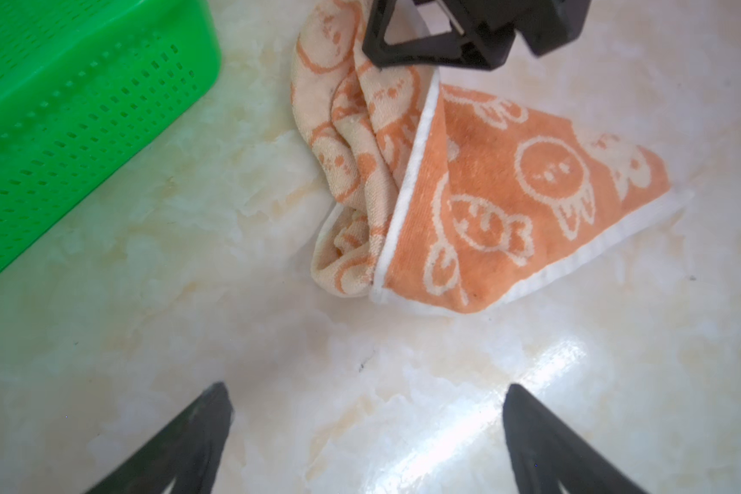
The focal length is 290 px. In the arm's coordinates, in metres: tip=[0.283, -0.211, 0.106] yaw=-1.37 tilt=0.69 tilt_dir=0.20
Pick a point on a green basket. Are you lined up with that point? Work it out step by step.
Green basket: at (89, 61)
Spot straight below the gripper: (361, 353)
Offset right in the picture ≈ -0.123 m
Offset up in the picture ≈ 0.131 m
Picture right, in the arm's axes = (cos(yaw), sin(yaw)) = (cos(-1.37), sin(-1.37)) = (0.199, -0.980)
Picture up, in the arm's axes = (-sin(yaw), cos(yaw)) = (0.980, 0.199)
Move = offset right · picture right + offset up · picture up = -0.123 · (0.199, -0.980) + 0.131 · (0.980, 0.199) = (0.104, 0.147) m
Goal = tip + move = (0.283, -0.211) + (0.104, 0.147) = (0.387, -0.064) m
Length of the move = √(0.104² + 0.147²) = 0.180 m
Lined up (within 0.02 m)? 0.180 ≥ 0.02, so no
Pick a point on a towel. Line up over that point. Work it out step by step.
Towel: at (484, 195)
Spot straight below the gripper: (361, 353)
Offset right in the picture ≈ 0.079 m
Offset up in the picture ≈ 0.092 m
Picture right, in the arm's axes = (cos(yaw), sin(yaw)) = (cos(-1.37), sin(-1.37)) = (0.199, -0.980)
Picture up, in the arm's axes = (-sin(yaw), cos(yaw)) = (0.980, 0.199)
Move = offset right · picture right + offset up · picture up = 0.079 · (0.199, -0.980) + 0.092 · (0.980, 0.199) = (0.106, -0.059) m
Goal = tip + move = (0.283, -0.211) + (0.106, -0.059) = (0.389, -0.270) m
Length of the move = √(0.106² + (-0.059)²) = 0.121 m
Already lined up (within 0.02 m)? 0.121 ≥ 0.02, so no
